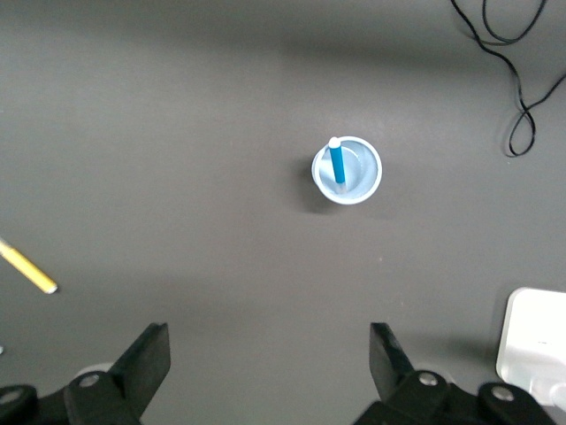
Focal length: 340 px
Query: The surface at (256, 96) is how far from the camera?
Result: 54.5 cm.
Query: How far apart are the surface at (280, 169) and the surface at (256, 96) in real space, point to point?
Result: 12.1 cm.
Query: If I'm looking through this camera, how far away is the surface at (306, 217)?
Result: 56.3 cm.
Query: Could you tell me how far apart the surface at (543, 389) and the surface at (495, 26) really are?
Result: 57.5 cm.
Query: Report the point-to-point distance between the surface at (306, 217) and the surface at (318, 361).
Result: 25.0 cm.
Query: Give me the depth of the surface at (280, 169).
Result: 55.5 cm.
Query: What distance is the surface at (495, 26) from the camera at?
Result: 53.4 cm.
